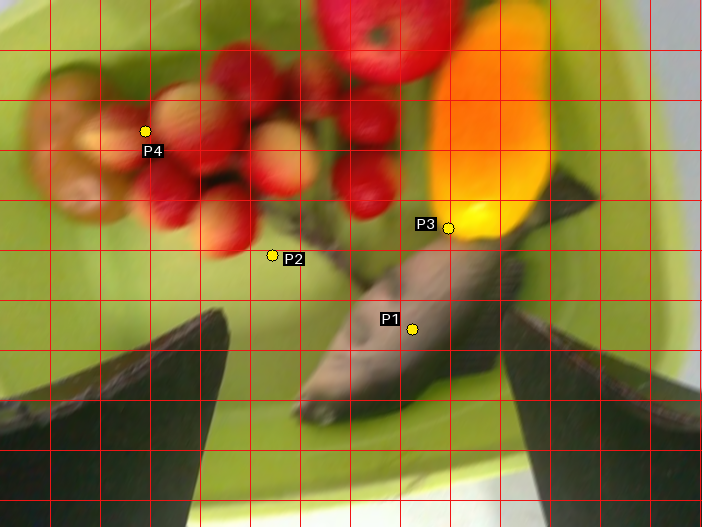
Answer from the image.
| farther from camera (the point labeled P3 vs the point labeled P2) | point labeled P2 |
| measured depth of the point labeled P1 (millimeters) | 249 |
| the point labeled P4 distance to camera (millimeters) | 254 |
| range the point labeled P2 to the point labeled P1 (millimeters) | 107 |
